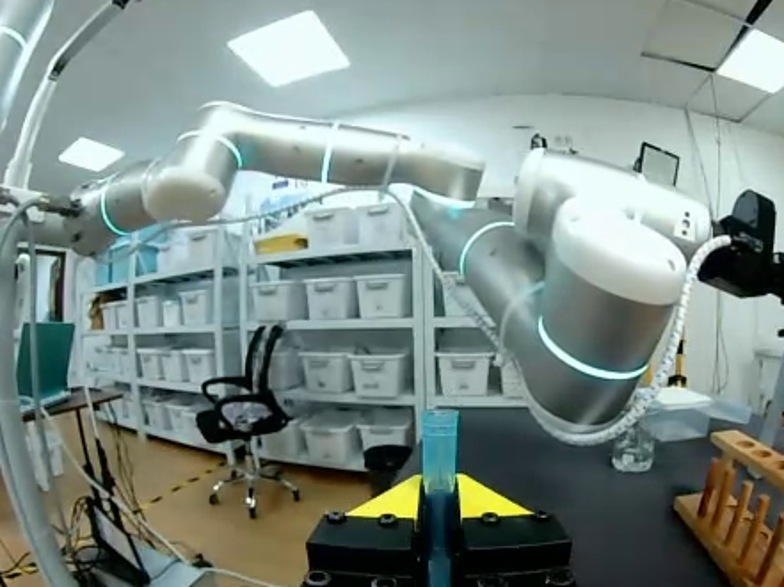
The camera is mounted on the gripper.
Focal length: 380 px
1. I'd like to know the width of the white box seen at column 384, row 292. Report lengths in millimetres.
290 millimetres.
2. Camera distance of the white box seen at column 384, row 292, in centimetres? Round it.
200 centimetres.
